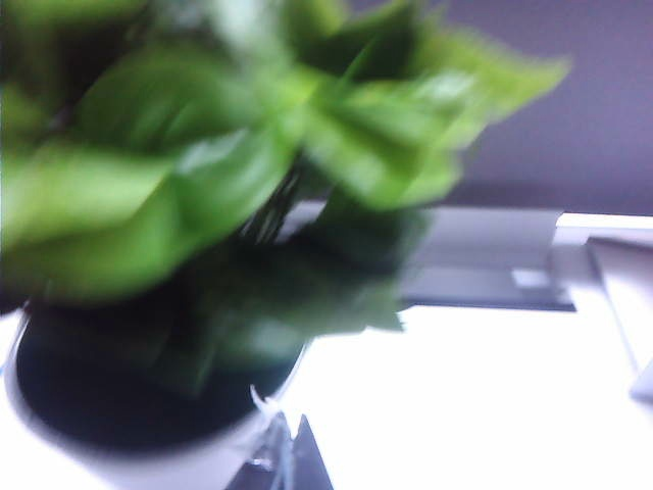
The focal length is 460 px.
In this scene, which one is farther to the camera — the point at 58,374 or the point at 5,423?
the point at 5,423

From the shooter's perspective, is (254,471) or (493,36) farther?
(493,36)

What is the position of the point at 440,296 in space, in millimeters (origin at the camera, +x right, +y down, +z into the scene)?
(106, 51, 469)

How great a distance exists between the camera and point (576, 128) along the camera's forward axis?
46.0 cm

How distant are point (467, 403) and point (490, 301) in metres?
0.124

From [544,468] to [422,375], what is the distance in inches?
4.30

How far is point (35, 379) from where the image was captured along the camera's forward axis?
0.777 ft

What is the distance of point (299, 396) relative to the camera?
377mm

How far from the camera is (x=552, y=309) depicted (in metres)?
0.461

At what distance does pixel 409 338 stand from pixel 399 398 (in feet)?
0.210

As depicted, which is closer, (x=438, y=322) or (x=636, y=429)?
(x=636, y=429)

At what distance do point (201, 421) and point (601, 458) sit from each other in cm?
29.9

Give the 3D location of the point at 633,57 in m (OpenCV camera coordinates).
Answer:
(0.265, -0.168, 0.412)

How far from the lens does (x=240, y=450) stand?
0.236 meters

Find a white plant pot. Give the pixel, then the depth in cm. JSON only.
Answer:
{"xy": [154, 460], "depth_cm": 20.4}

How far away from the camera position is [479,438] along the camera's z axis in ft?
1.166

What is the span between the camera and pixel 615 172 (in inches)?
19.37

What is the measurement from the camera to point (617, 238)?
53.7 centimetres
